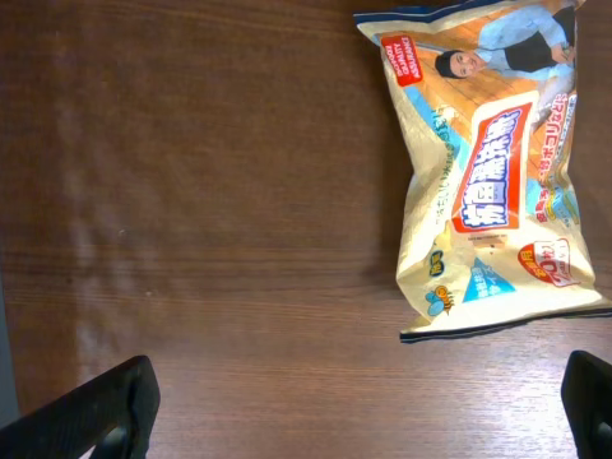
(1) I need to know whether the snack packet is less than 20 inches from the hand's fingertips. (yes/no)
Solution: yes
